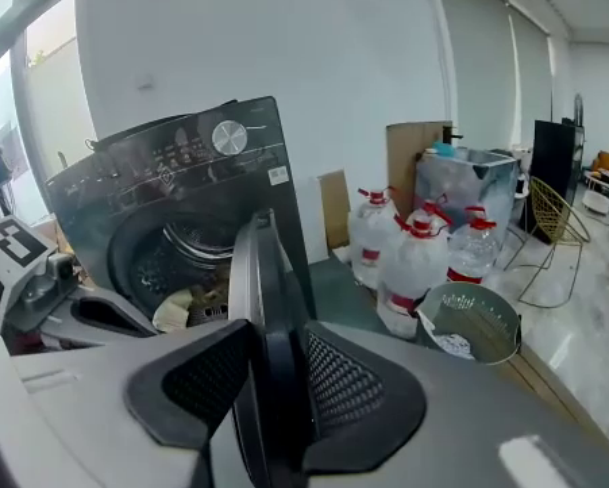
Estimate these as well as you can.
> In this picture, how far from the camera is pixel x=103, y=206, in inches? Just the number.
12.2
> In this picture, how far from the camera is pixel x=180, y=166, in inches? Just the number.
12.8
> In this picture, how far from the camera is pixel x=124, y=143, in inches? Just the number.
10.7
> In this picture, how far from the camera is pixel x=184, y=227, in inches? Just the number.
15.7
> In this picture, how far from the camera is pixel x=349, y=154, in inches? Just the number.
45.6
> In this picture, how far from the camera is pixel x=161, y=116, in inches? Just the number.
30.6
